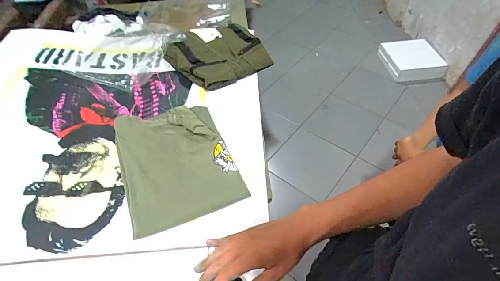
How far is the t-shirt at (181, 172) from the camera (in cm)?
61.1
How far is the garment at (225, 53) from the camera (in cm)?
85.5
